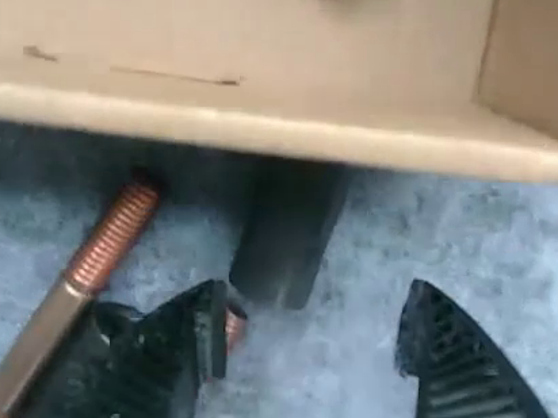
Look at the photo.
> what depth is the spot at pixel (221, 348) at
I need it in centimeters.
approximately 11.4 centimeters
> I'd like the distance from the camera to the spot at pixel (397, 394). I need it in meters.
approximately 0.146 meters
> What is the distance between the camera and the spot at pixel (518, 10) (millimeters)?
approximately 111 millimeters
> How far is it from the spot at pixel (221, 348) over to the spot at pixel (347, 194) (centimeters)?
approximately 4.4 centimeters
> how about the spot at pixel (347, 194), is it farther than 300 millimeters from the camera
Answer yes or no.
no
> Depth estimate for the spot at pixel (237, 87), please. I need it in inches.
approximately 4.7 inches
